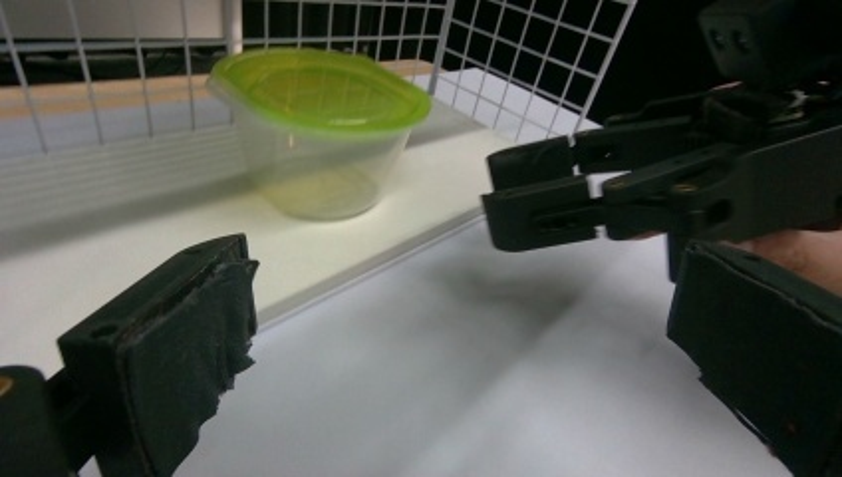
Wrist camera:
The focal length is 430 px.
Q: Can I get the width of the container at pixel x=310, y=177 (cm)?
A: Approximately 9.5 centimeters.
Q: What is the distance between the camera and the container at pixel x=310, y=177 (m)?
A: Approximately 0.211 meters.
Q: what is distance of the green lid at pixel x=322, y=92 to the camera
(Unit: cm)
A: Approximately 25.0 centimeters.
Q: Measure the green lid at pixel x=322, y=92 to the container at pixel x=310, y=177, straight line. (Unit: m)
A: Approximately 0.068 meters.
